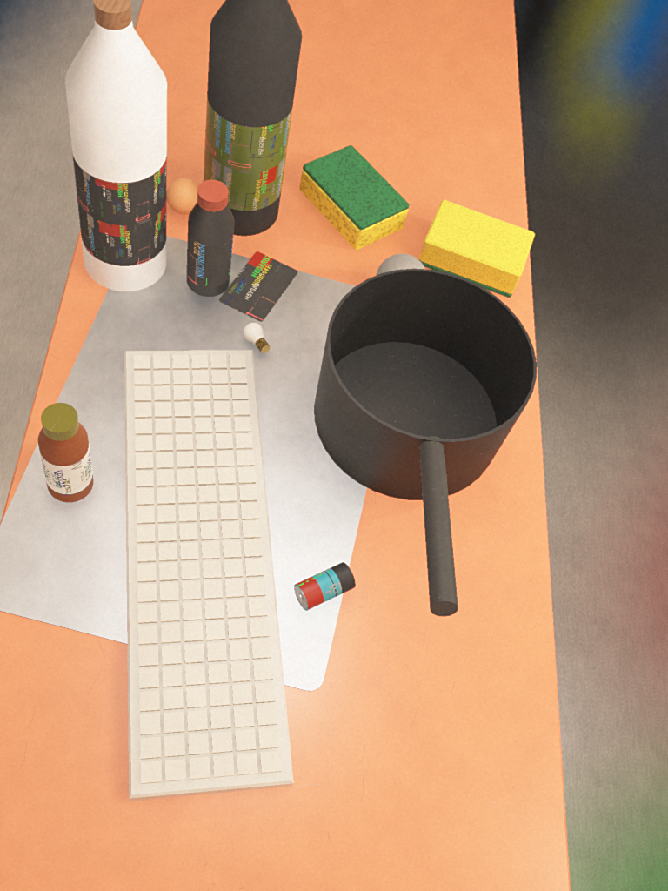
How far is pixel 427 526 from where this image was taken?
795 mm

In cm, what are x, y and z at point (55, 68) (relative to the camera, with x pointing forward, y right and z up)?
(224.4, -64.3, 87.0)

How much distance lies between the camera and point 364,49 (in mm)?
1309

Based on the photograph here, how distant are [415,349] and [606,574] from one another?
35.02 inches

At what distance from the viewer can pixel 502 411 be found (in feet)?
3.262

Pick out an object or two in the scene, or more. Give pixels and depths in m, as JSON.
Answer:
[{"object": "bottle", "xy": [65, 453], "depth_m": 0.828}]

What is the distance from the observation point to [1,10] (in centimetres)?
232.2

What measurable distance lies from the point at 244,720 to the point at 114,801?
0.119 m

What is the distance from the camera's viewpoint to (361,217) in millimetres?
1089

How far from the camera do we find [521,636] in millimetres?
895

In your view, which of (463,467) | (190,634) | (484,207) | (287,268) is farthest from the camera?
(484,207)

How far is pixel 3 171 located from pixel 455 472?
152.5 centimetres

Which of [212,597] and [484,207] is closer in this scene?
[212,597]

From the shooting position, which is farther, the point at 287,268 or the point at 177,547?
the point at 287,268

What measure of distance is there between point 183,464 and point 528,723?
0.390 metres

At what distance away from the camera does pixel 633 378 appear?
2.013m

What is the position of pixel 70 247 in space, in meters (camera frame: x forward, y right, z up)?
(1.974, -0.536, 0.402)

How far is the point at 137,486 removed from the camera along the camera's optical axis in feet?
2.947
